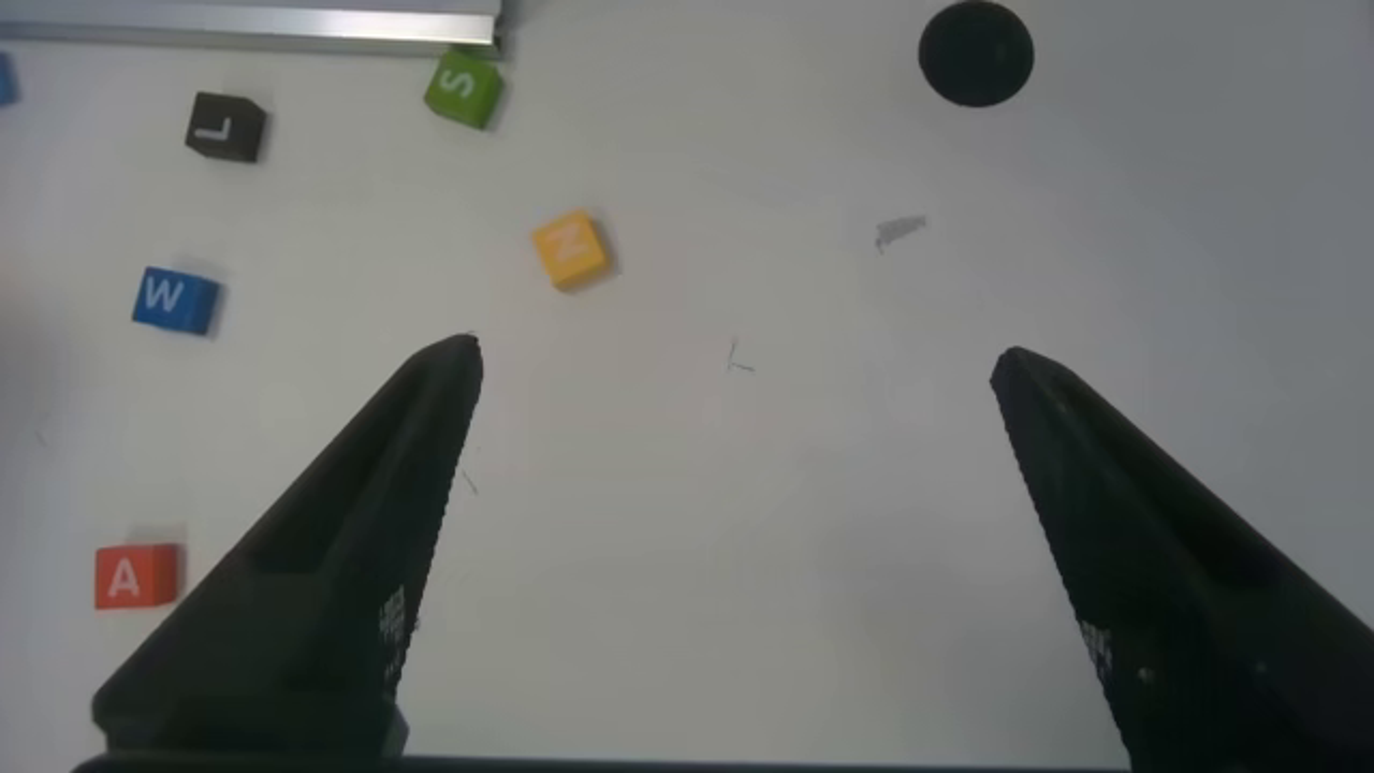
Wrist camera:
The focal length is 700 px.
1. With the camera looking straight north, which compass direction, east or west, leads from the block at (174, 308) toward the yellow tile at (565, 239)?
east
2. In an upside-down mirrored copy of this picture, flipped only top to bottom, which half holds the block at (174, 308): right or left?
left
